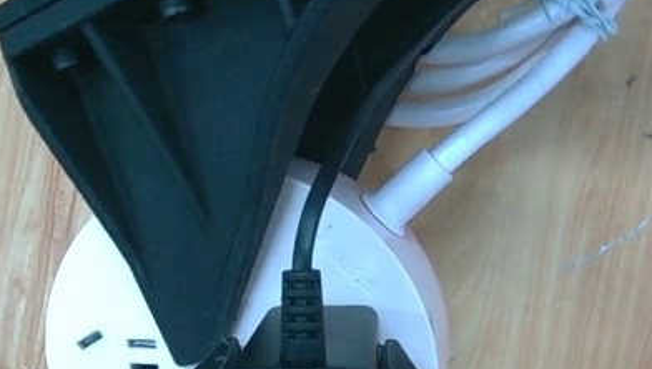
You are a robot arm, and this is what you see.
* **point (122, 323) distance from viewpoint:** 0.171 meters
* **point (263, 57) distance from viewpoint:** 0.141 meters
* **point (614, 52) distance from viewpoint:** 0.224 meters
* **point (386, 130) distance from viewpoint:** 0.224 meters
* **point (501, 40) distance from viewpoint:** 0.186 meters
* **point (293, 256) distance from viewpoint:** 0.153 meters
